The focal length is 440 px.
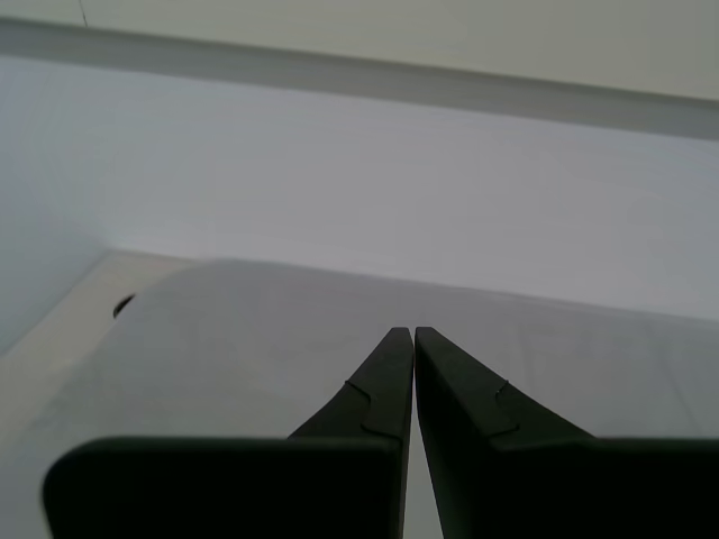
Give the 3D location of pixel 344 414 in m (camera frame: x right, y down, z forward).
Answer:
(-0.003, 0.020, 0.063)

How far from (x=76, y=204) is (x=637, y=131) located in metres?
0.663

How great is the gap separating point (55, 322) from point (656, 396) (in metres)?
0.682

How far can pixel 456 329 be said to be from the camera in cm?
53.9

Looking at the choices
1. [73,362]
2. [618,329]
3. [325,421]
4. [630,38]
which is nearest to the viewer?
[325,421]

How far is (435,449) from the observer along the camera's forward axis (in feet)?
0.272

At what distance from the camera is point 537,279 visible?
564 mm

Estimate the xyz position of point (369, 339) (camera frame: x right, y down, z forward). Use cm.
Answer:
(0.1, 7.7, 51.8)

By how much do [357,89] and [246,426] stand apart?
0.352 m

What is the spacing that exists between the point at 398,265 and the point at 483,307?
12.3cm

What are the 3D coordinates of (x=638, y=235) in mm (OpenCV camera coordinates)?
(317, -46, 515)

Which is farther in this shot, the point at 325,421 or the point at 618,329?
the point at 618,329

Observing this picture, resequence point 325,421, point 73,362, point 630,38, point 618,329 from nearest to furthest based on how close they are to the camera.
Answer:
point 325,421 → point 630,38 → point 73,362 → point 618,329

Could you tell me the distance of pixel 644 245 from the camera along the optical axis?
52.2 centimetres

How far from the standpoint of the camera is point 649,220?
50.3 centimetres

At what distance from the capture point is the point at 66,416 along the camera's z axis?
414mm

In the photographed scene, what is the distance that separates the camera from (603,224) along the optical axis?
51.1cm

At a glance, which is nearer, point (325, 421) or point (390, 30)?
point (325, 421)

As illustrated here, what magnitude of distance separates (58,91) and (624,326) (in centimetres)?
72.3

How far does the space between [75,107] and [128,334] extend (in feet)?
0.854

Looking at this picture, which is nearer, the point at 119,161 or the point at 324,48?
the point at 324,48

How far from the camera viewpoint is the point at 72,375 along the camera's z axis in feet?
1.479

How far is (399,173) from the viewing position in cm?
49.9
